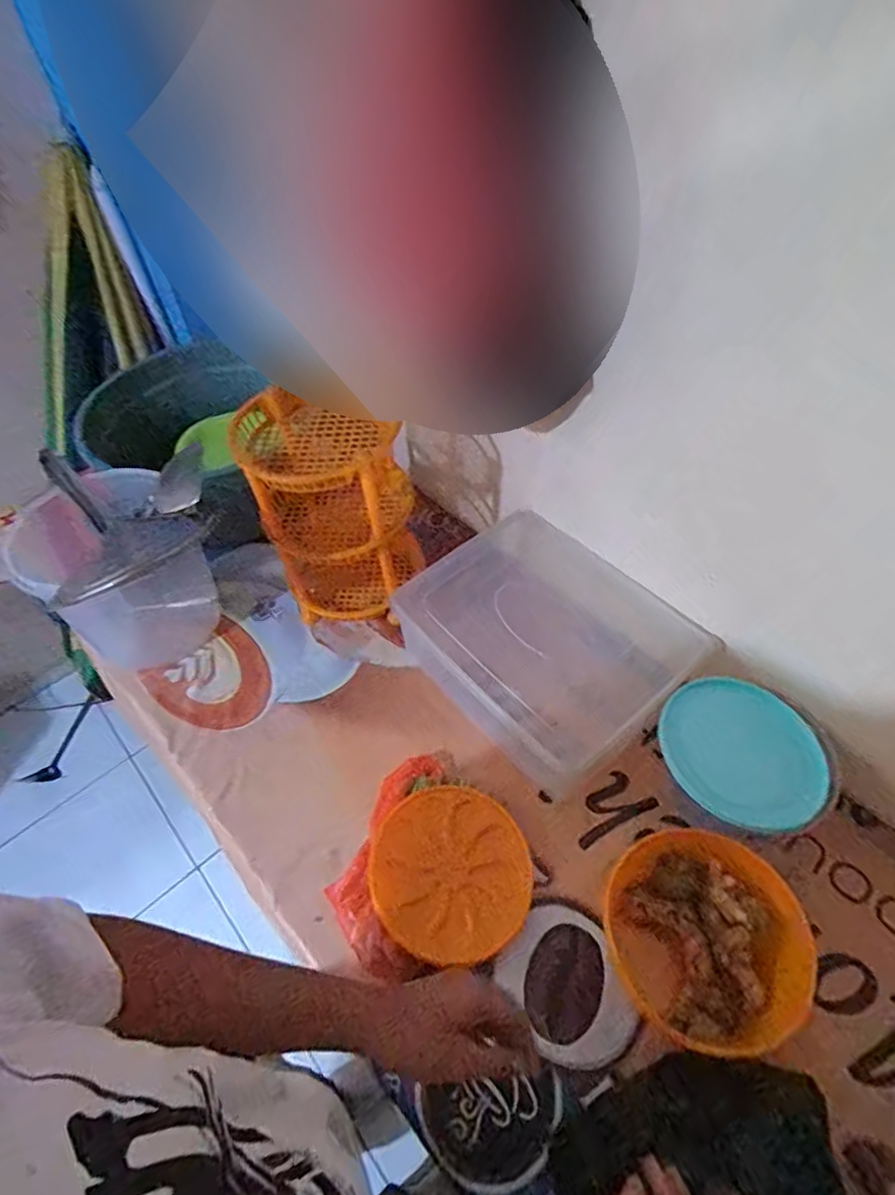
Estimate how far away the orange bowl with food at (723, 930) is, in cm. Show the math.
Opposite edges: (710, 832), (711, 1056)
Real span ≈ 23.8 cm
Span in pixels = √((711 − 710)² + (1056 − 832)²) = 224 px
Focal length ≈ 590 px
Depth = focal length × real span / span in pixels = 590 × 23.8 / 224 = 62.7 cm
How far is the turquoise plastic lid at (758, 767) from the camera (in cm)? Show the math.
Opposite edges: (662, 756), (831, 757)
Real span ≈ 19.8 cm
Span in pixels = √((831 − 662)² + (757 − 756)²) = 169 px
Depth = focal length × real span / span in pixels = 590 × 19.8 / 169 = 69.1 cm
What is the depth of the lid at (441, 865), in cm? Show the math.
Opposite edges: (450, 783), (450, 968)
Real span ≈ 22.1 cm
Span in pixels = 968 − 783 = 185 px
Depth = focal length × real span / span in pixels = 590 × 22.1 / 185 = 70.5 cm
